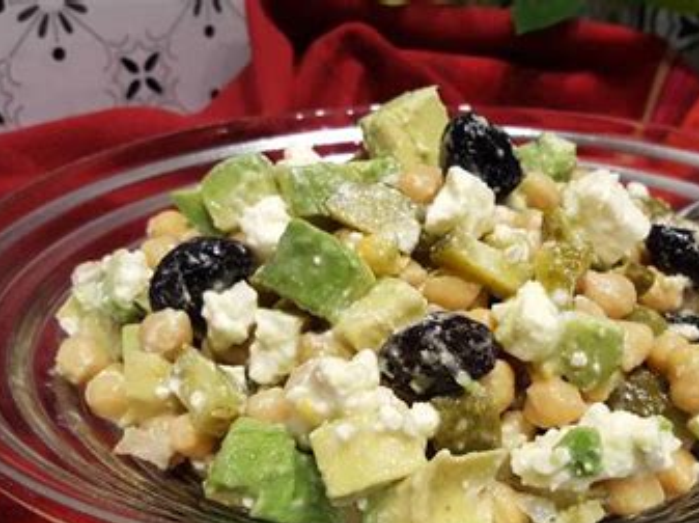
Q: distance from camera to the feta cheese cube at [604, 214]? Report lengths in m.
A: roughly 0.345 m
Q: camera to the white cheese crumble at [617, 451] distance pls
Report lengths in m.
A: roughly 0.307 m
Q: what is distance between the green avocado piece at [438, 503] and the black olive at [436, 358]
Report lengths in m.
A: roughly 0.025 m
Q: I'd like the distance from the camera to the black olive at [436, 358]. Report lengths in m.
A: roughly 0.310 m
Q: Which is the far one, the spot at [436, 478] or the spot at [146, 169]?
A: the spot at [146, 169]
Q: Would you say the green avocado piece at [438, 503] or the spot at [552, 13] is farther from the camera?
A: the spot at [552, 13]
